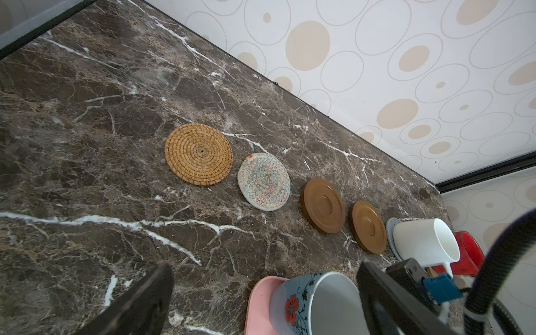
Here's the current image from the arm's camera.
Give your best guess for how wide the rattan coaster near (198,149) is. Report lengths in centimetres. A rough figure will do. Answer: approx. 10 centimetres
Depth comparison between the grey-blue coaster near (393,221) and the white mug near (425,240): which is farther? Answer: the grey-blue coaster
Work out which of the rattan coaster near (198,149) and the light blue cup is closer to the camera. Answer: the light blue cup
